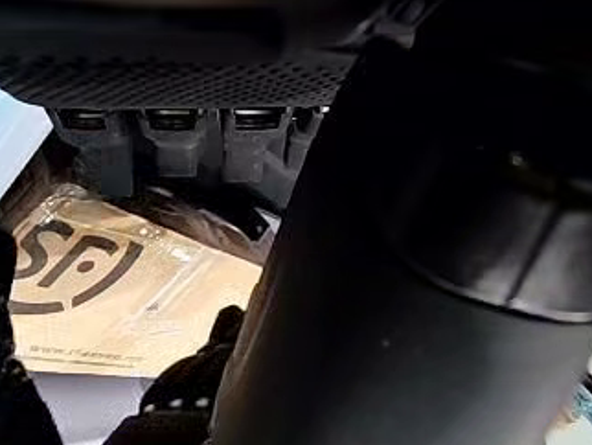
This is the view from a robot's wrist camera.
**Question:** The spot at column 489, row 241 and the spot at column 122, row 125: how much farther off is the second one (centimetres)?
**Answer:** 5.9

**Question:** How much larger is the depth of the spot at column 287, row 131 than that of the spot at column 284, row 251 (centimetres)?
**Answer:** 5.5

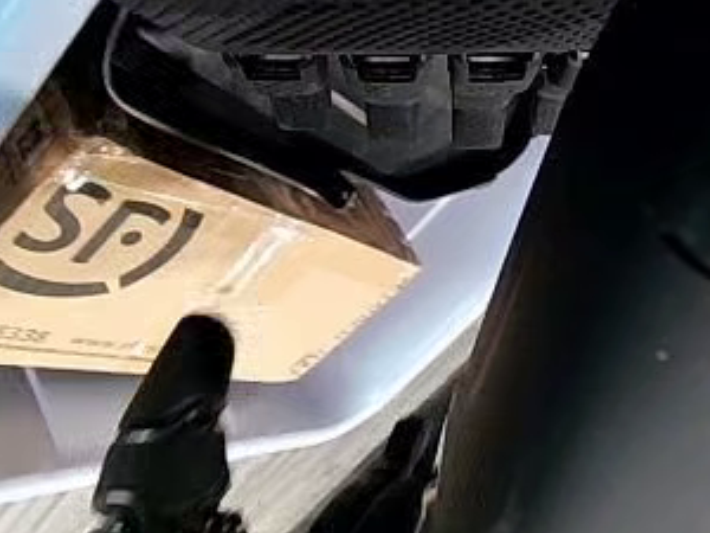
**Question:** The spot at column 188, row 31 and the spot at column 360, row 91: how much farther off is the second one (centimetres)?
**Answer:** 3.4

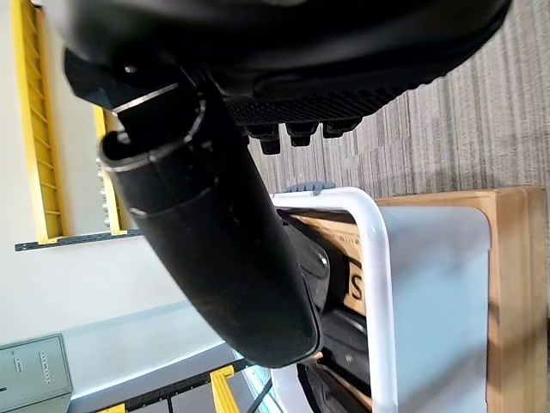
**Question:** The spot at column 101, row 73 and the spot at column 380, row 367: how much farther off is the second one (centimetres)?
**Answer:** 27.0

